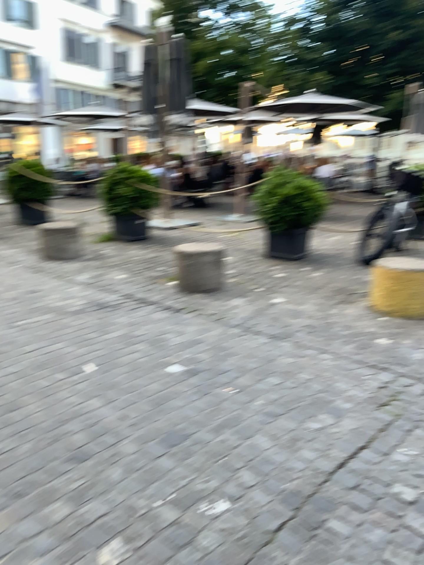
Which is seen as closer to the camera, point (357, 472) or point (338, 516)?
point (338, 516)

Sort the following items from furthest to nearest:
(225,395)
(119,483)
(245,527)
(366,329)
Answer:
1. (366,329)
2. (225,395)
3. (119,483)
4. (245,527)

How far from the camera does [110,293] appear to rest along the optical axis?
4.57 m

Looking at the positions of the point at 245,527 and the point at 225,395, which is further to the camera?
the point at 225,395

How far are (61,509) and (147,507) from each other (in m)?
0.31

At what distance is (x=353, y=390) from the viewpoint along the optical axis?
2.60 meters

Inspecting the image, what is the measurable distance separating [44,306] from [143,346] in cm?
123

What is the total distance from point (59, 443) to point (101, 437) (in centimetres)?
18

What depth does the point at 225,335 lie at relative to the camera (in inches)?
139

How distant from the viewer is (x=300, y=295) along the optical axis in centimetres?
431

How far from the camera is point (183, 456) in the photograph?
203cm

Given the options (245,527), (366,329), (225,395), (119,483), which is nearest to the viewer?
(245,527)

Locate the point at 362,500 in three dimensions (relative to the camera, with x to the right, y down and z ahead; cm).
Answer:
(56, 84, 176)

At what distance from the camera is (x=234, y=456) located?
6.68 ft

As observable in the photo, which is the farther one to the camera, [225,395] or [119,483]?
[225,395]

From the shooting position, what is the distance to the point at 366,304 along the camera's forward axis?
4.09 m

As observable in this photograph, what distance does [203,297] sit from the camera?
4402 mm

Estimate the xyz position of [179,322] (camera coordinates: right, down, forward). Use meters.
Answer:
(-0.26, 0.37, 3.81)

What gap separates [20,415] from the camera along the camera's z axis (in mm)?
2369

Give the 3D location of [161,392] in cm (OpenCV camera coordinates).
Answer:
(-27, 64, 258)

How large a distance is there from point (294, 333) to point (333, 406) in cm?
115

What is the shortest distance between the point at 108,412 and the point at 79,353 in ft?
2.76

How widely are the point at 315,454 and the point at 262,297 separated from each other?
2.32 m
